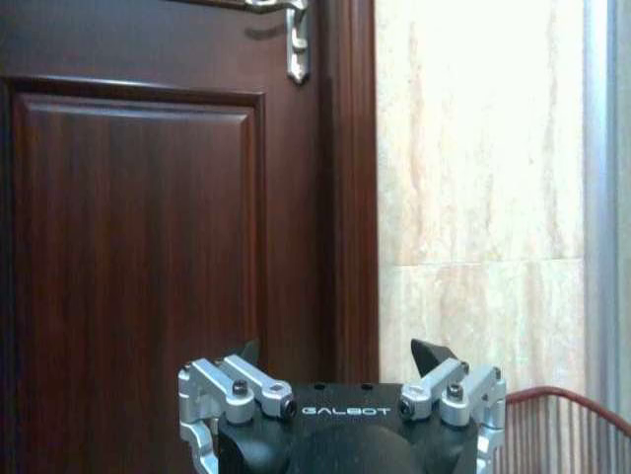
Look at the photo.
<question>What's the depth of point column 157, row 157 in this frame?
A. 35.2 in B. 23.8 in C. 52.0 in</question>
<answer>B</answer>
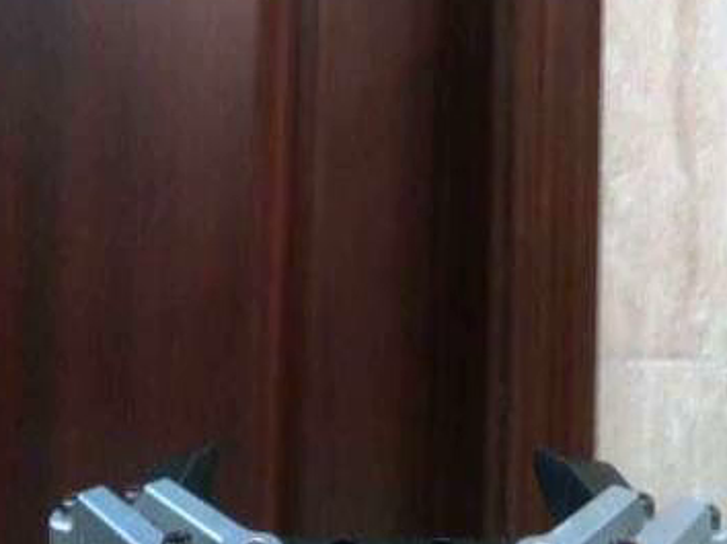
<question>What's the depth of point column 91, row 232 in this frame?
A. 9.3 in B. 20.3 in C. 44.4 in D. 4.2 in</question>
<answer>B</answer>
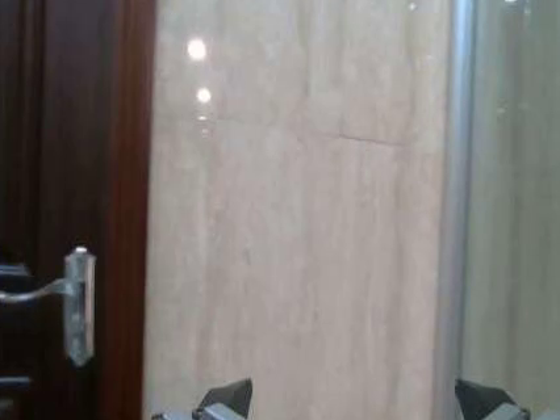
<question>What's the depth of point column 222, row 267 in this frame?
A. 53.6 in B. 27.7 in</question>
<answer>B</answer>
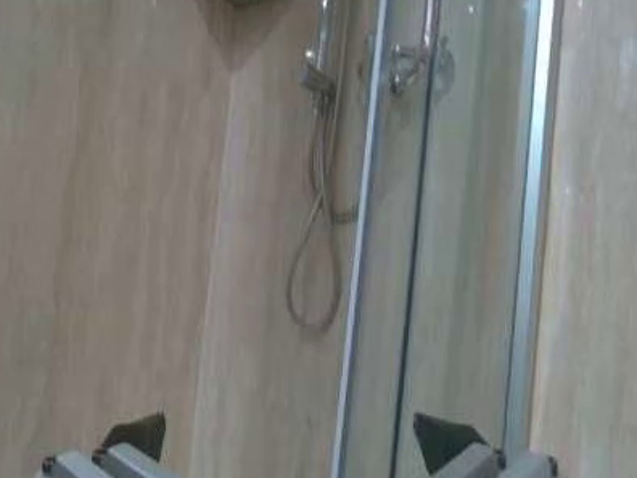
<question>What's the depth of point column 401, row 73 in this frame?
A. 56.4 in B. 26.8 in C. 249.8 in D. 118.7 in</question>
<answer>B</answer>
